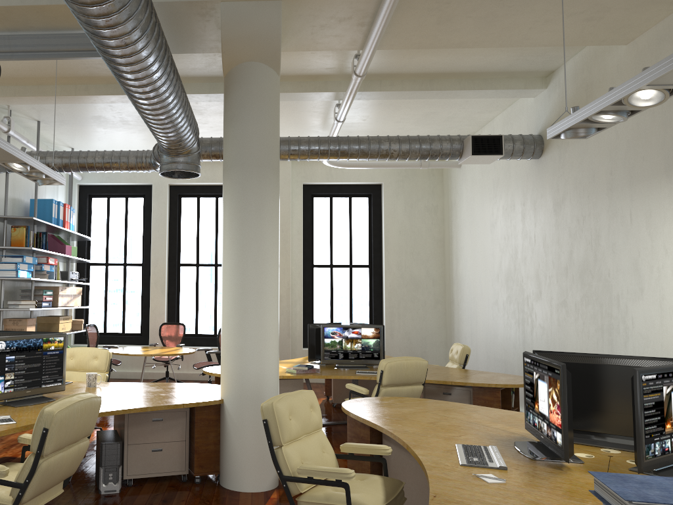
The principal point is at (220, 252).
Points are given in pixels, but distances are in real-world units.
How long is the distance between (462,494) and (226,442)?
264cm

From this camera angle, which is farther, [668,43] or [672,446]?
[668,43]

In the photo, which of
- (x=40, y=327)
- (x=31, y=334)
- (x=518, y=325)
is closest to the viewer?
(x=31, y=334)

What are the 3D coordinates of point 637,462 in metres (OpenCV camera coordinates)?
(2.04, 1.03, 2.85)

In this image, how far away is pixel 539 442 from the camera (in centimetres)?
354

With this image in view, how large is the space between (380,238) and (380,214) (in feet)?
1.62

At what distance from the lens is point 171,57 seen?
194 inches

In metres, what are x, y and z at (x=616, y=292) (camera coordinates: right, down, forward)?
(3.99, 0.41, 5.87)

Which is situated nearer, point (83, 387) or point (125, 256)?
point (83, 387)

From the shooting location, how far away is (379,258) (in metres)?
11.7

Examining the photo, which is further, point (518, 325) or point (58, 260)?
point (58, 260)

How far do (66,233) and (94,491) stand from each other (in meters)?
6.34

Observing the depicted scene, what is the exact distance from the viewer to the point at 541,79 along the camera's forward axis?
735 centimetres

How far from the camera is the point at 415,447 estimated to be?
3.49 metres

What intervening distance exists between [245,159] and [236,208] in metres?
0.43

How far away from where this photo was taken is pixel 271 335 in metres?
5.05

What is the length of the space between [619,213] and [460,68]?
2.48 m

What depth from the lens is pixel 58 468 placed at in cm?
338

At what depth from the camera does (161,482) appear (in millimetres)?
5120

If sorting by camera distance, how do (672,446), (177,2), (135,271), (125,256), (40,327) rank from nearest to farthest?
(672,446) < (177,2) < (40,327) < (125,256) < (135,271)

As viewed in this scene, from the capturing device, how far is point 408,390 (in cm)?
618

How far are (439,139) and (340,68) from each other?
5.28 feet

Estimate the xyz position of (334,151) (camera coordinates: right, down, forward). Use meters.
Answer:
(1.50, -1.32, 7.60)
